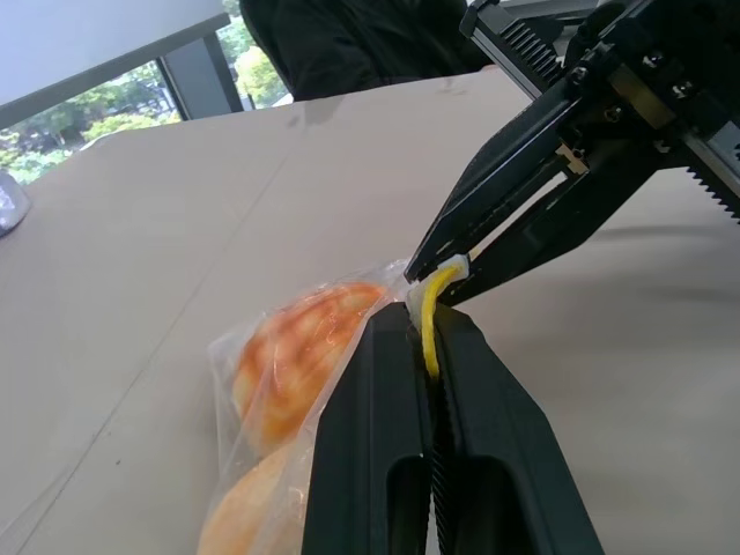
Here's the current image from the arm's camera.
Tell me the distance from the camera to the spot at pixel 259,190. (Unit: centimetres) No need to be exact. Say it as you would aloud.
Forty centimetres.
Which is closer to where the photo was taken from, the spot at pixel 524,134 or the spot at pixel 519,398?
The spot at pixel 519,398.
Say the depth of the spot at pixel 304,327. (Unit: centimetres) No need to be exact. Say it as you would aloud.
Nineteen centimetres.
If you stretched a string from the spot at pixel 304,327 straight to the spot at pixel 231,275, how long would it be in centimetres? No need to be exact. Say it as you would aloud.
Thirteen centimetres.
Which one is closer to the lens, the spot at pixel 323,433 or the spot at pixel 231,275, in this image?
The spot at pixel 323,433.
